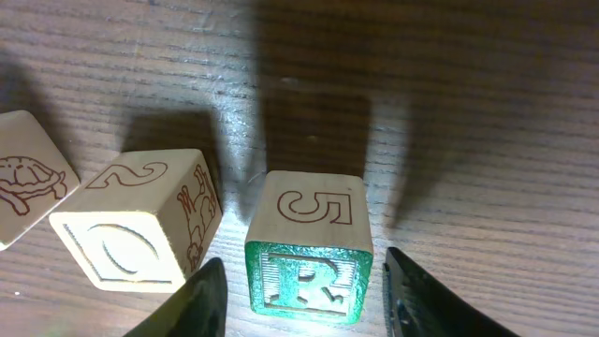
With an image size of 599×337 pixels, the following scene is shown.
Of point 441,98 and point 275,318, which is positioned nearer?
point 441,98

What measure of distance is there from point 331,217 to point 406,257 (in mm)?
25

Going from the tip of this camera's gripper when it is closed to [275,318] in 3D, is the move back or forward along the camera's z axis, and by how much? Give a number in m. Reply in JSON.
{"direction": "forward", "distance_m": 0.045}

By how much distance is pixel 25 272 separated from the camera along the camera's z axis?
0.141m

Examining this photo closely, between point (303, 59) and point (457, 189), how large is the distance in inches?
2.37

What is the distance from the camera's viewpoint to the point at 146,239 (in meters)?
0.074

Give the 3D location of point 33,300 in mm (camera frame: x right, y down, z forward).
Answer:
(-135, 68, 154)

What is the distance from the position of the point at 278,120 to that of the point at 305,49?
0.068ft

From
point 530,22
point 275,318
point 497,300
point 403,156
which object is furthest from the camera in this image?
point 275,318

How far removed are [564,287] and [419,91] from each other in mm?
97

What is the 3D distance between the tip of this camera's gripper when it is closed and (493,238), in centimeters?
6.7

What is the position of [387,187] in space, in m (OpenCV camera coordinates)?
(0.028, 0.006, 0.094)

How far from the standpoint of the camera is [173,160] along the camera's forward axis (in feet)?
0.296

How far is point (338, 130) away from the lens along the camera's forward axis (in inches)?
3.39

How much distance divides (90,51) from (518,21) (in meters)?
0.107

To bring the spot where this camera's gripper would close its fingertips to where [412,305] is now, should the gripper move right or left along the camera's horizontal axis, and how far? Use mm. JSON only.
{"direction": "right", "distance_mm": 28}

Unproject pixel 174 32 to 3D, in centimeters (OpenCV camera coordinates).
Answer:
(-3.1, -3.4, 7.7)

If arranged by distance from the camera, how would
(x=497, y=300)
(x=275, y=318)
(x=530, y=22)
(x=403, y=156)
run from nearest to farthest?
(x=530, y=22) → (x=403, y=156) → (x=497, y=300) → (x=275, y=318)

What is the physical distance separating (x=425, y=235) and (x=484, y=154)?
34mm

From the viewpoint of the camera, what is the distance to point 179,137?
0.093 metres

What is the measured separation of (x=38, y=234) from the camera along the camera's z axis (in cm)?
12.5

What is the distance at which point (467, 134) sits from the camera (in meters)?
0.083

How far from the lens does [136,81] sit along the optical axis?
8.5 cm

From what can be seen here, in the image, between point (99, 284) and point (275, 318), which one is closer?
point (99, 284)

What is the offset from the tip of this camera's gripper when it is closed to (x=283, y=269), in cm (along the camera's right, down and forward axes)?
(-0.3, -1.0, -2.0)

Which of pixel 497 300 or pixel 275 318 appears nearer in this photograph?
pixel 497 300

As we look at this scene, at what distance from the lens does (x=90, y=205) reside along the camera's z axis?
7.4 centimetres
